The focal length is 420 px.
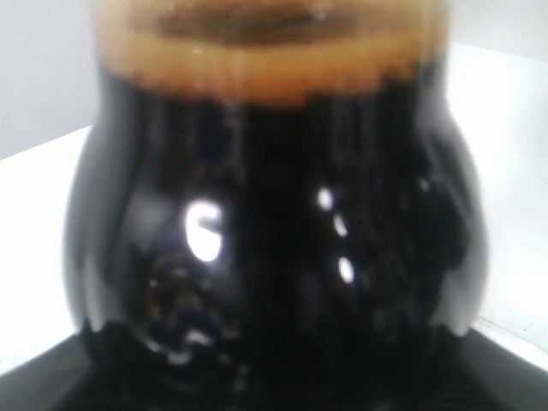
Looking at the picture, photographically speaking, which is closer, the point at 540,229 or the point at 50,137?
the point at 540,229

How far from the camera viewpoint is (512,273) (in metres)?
0.267

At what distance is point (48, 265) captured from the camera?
28.5cm

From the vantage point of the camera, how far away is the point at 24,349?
23.4cm

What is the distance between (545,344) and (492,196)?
0.124 meters

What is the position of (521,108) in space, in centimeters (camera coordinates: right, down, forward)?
(25.6, -8.0, 43.7)

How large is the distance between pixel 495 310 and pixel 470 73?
0.359 metres

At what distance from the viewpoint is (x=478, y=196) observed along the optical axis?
13.27 inches

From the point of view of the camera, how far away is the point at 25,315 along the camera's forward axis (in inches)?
9.94

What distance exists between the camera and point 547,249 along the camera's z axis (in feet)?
0.919

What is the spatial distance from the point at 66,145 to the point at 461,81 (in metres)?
0.435

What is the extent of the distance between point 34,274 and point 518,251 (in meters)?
0.318

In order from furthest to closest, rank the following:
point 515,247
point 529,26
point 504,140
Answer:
point 529,26
point 504,140
point 515,247

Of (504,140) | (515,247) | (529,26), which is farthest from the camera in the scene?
(529,26)

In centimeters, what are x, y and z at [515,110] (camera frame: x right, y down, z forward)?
(24.8, -7.7, 43.4)

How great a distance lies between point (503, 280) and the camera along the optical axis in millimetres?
263

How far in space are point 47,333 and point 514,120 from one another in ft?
1.417

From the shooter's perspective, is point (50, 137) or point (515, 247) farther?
point (50, 137)

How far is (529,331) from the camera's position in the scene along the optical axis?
0.235 metres

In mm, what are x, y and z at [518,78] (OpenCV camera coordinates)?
(288, -127, 500)

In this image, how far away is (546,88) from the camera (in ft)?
1.554
